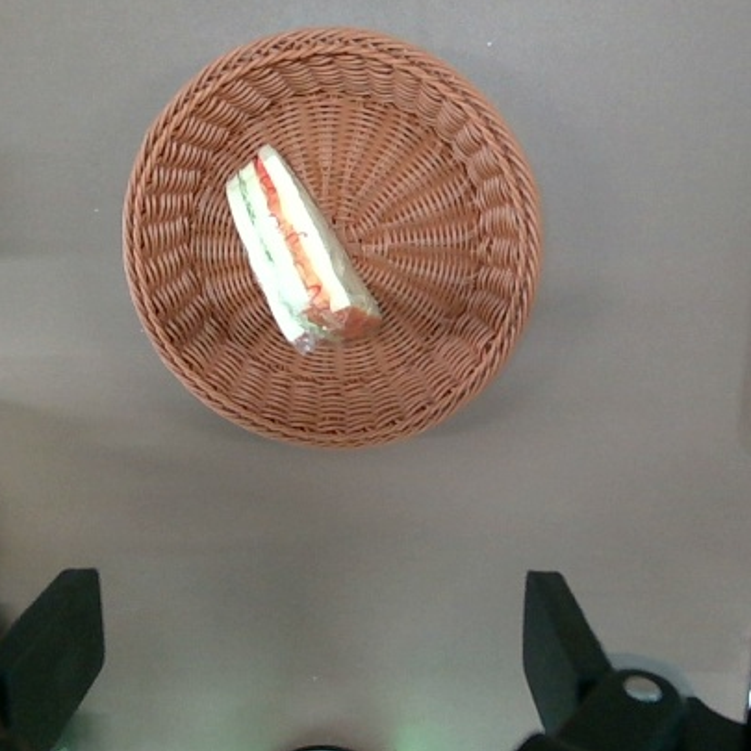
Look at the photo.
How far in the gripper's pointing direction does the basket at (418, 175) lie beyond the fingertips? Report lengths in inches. 15.4
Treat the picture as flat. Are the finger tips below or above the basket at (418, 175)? below
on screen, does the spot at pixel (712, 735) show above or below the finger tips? below
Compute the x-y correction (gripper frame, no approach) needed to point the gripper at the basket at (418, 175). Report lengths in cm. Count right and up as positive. 4.8, 11.9
